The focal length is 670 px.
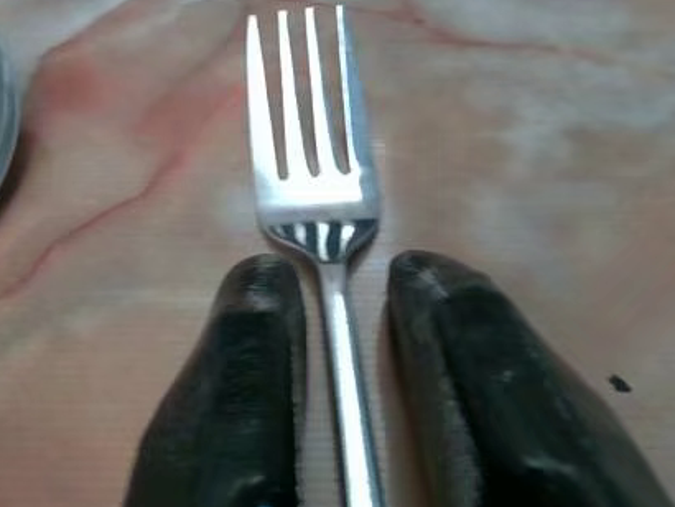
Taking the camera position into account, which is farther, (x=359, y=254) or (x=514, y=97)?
(x=514, y=97)

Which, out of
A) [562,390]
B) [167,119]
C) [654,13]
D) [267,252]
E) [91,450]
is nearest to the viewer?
[562,390]

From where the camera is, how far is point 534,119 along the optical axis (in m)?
0.14

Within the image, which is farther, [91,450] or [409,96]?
[409,96]

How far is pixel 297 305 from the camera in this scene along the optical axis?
0.10m

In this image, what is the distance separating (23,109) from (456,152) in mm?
95

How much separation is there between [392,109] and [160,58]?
5.7 centimetres

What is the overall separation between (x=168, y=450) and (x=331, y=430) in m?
0.04

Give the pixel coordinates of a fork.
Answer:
(318, 196)

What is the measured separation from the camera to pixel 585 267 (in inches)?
4.73

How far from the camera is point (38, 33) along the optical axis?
6.30 inches

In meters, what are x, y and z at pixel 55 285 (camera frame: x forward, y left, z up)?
(0.116, 0.050, -0.006)

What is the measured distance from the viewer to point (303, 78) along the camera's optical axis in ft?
0.49

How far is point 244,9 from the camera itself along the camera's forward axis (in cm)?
16.6

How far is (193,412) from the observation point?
68 millimetres

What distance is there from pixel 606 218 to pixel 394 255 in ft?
0.13

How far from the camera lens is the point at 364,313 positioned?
0.12 metres

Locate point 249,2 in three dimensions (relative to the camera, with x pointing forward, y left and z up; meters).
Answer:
(0.168, 0.023, 0.065)
